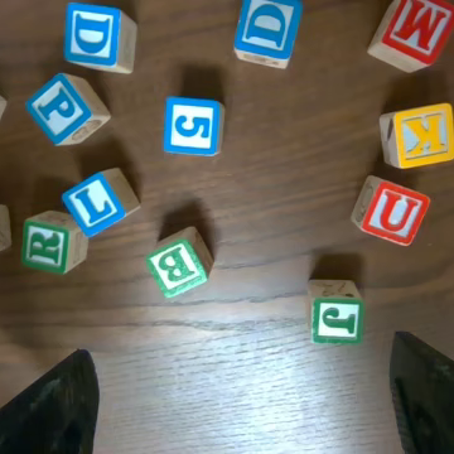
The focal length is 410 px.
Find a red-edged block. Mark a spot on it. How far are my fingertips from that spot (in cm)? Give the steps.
Where the fingertips would meet: at (229, 375), depth ≈ 9.5 cm
Red-edged block: at (390, 209), depth ≈ 22.9 cm
Ahead = object depth - fingertip depth = 22.9 - 9.5 = 13.4 cm
Right of the fingertips ≈ 9.0 cm
Down from the fingertips ≈ -4.3 cm
Total distance = √(ahead² + right² + down²) = √(13.4² + 9.0² + (-4.3)²) = 16.7 cm
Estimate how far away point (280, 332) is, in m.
0.28
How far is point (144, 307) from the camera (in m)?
0.29
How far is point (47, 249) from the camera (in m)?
0.25
